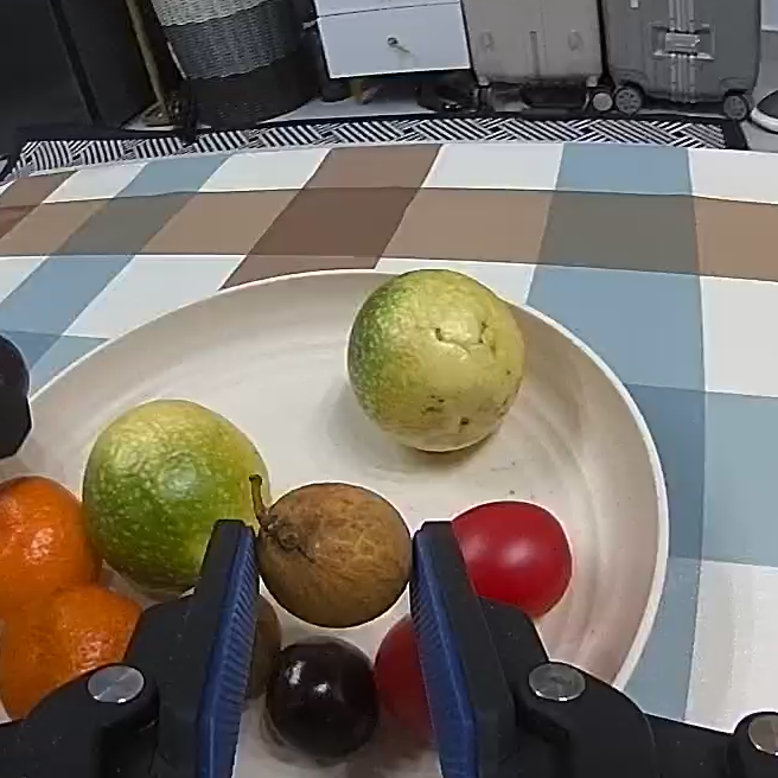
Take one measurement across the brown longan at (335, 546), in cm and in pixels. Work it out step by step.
Actual size ≈ 2.4 cm
Endpoints: (335, 483), (335, 629)
Apparent size = 629 − 483 = 146 px
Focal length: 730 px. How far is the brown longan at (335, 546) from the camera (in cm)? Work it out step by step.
Distance = focal length × actual size / apparent size = 730 × 2.4 / 146 = 12.0 cm
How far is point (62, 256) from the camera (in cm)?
38.0
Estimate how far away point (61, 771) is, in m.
0.06
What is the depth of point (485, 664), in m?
0.08
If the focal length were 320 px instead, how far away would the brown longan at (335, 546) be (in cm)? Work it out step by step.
Distance = focal length × actual size / apparent size = 320 × 2.4 / 146 = 5.3 cm
